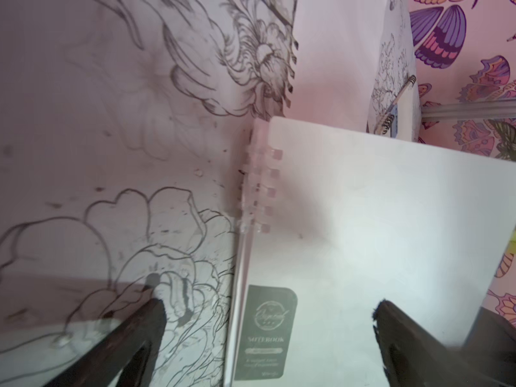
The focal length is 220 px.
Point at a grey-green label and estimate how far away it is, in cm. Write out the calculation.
Pixel: (270, 302)
Edge pixels: (241, 330), (289, 338)
Apparent size = √((289 - 241)² + (338 - 330)²) = 49 px
True size ≈ 3.1 cm
Distance from the camera = focal length · true size / apparent size = 220 · 3.1 / 49 = 13.9 cm
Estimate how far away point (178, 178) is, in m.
0.10
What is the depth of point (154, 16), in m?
0.08
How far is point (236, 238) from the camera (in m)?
0.13
